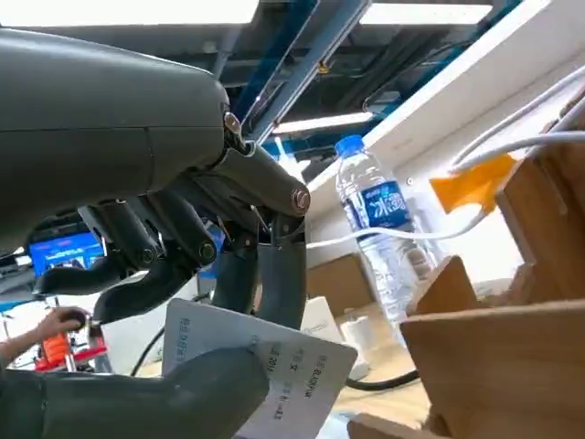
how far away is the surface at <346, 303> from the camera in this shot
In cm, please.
Maybe 86.3 cm.
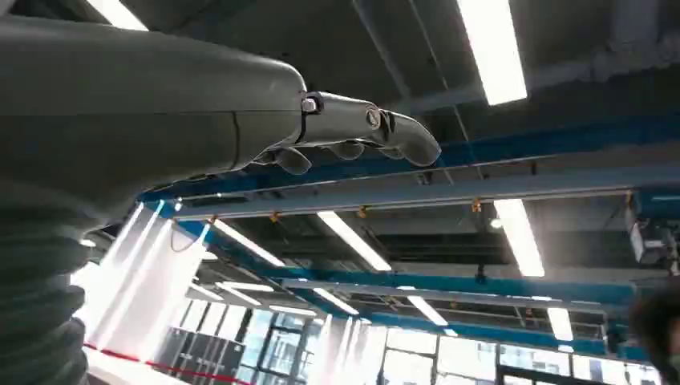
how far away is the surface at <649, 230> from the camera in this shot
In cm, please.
Maybe 170.5 cm.
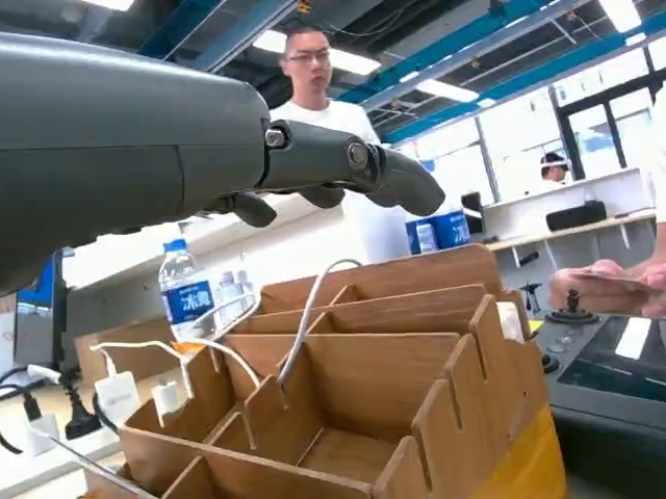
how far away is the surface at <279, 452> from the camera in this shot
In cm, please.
Maybe 22.6 cm.
